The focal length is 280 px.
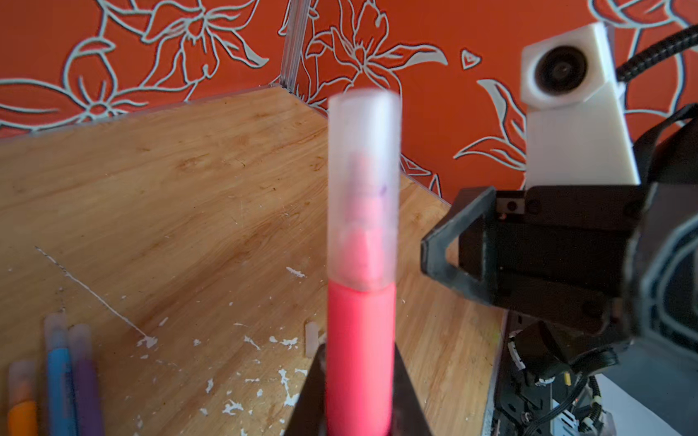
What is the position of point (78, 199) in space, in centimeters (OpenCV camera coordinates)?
(-35.7, -2.4, 37.1)

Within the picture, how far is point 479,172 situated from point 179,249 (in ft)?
2.024

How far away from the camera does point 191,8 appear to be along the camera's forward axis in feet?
1.651

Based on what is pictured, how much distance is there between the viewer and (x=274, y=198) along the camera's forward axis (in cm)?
48.2

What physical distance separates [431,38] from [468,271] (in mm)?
578

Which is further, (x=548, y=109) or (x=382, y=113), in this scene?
(x=548, y=109)

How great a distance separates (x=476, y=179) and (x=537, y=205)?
0.556 m

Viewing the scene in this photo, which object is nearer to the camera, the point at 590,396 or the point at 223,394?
the point at 223,394

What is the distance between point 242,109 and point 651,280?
68.6 cm

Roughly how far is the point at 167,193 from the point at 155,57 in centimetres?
27.6

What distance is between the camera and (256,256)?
402 millimetres

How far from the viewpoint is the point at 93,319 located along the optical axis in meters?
0.296

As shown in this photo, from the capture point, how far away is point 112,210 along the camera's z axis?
1.232 feet

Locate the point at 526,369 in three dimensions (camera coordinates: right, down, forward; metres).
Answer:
(0.250, 0.199, 0.406)

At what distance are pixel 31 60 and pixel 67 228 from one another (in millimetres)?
248

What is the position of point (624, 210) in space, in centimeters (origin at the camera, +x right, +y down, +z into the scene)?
(12.6, -0.3, 12.7)

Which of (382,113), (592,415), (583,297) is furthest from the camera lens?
(592,415)

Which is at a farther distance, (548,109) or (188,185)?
(188,185)

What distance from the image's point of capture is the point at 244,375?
0.308m

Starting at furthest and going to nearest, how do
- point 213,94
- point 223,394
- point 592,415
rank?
point 213,94
point 592,415
point 223,394

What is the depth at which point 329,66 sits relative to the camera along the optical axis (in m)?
0.734

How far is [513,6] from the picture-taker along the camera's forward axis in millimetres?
488

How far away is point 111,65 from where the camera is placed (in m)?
0.461
